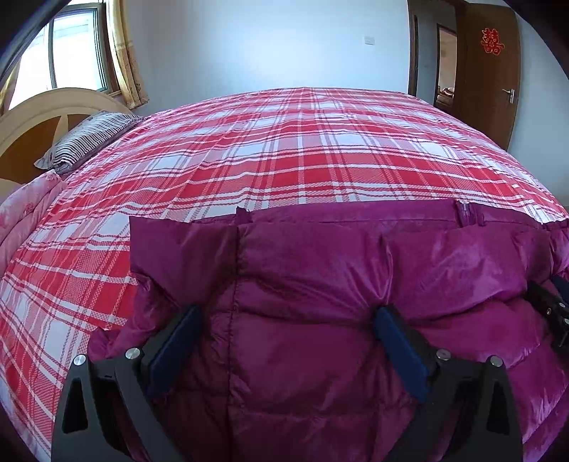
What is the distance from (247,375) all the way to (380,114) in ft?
1.94

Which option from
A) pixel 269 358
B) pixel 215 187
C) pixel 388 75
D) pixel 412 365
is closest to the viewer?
pixel 412 365

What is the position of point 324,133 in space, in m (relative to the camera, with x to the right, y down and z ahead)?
(0.064, -0.189, 0.333)

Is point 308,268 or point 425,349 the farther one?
point 308,268

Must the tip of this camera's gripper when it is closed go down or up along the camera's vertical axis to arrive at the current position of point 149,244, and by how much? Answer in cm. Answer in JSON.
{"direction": "up", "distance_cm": 3.5}

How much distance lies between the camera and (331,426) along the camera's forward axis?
0.07m

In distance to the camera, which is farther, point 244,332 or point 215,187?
point 215,187

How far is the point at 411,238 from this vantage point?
0.11m

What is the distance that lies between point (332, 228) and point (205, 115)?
679mm

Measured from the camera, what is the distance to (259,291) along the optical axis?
10.4 cm

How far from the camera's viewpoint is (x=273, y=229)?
0.11 m

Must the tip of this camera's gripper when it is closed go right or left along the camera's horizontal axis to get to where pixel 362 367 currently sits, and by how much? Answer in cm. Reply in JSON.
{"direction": "right", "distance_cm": 3.4}

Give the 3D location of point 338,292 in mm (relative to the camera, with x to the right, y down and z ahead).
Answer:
(24, 23, 100)

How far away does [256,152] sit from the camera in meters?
0.31

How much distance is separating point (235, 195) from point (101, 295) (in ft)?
0.58

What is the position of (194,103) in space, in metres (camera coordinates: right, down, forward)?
(-0.508, -0.778, 0.949)

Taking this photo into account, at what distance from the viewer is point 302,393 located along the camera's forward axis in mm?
77

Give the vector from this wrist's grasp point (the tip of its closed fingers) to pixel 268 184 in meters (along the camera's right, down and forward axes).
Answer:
(-0.020, -0.103, 0.109)

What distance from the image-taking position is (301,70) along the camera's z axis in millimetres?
1493

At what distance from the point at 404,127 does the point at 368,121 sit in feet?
0.28

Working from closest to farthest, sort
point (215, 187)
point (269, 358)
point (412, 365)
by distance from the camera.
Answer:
point (412, 365) → point (269, 358) → point (215, 187)

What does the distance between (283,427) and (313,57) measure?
86.20 inches

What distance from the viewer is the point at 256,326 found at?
0.10 meters

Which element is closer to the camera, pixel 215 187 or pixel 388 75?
pixel 215 187

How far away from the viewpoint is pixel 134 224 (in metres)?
0.10

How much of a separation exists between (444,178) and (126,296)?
15.31 inches

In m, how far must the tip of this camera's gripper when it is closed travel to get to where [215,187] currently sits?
0.18
